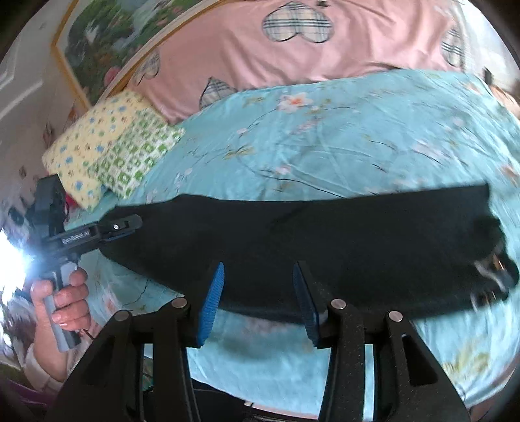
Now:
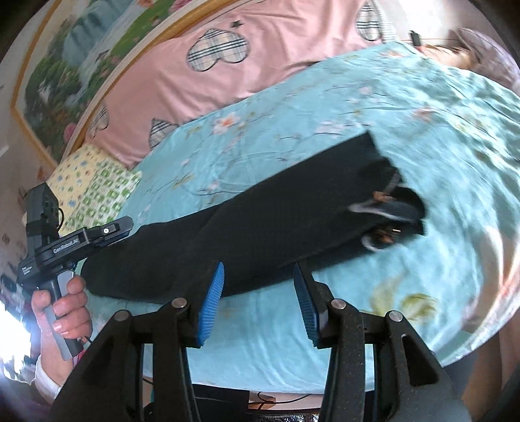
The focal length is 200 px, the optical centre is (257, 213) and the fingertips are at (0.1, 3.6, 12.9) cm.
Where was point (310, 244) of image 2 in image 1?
[432, 292]
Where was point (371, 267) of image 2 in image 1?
[466, 323]
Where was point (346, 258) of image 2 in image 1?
[451, 311]
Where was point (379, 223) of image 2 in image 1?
[489, 287]
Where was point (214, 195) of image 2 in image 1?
[284, 182]
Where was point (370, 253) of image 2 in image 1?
[469, 310]
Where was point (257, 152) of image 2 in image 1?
[343, 147]
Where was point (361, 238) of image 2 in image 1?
[471, 296]
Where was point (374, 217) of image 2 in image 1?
[491, 282]
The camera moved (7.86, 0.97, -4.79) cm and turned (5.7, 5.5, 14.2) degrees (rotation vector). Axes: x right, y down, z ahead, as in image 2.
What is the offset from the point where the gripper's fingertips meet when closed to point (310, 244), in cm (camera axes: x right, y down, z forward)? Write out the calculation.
Same point in image 1: (432, 292)
Lens distortion: too large to triangulate
Depth: about 13.9 cm
Right of the camera: about 3.8 cm
Down from the camera: about 2.3 cm
Offset = (right, down, depth) - fingertips = (3.8, 2.3, 13.9) - (0.1, 3.6, 12.9) = (3.7, -1.3, 1.0) cm
Between the fingers? maybe
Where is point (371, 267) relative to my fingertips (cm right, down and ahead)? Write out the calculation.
Same point in image 1: (466, 323)
Lens distortion: too large to triangulate
Depth: about 11.7 cm
Right of the camera: about 7.8 cm
Down from the camera: about 3.7 cm
Offset = (right, down, depth) - fingertips = (7.8, 3.7, 11.7) - (0.1, 3.6, 12.9) = (7.7, 0.1, -1.2) cm
Between the fingers? no
